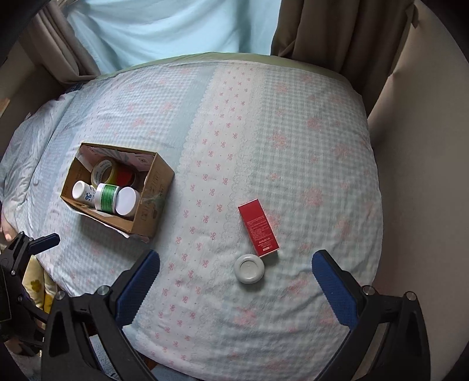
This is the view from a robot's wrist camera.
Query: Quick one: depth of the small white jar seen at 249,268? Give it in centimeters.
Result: The small white jar seen at 249,268 sits about 30.2 centimeters away.
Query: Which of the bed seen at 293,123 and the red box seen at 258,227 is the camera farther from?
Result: It's the bed.
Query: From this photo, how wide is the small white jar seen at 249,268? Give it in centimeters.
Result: Somewhere near 5.5 centimeters.
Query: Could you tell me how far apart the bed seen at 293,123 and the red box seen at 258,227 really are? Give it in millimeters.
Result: Approximately 292 millimeters.
